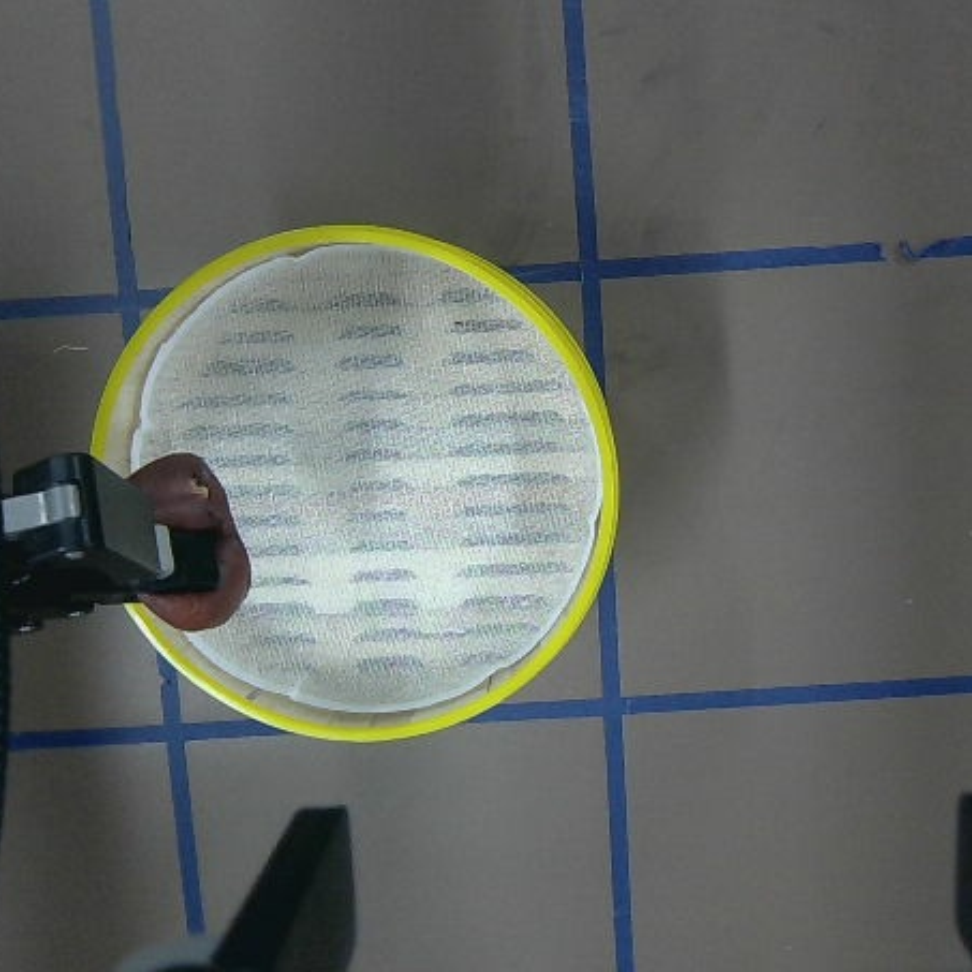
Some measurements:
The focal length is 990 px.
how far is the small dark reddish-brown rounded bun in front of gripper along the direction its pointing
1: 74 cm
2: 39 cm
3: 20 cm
3
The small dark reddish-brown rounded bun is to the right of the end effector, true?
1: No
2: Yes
1
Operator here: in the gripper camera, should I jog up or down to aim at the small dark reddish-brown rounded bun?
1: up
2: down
1
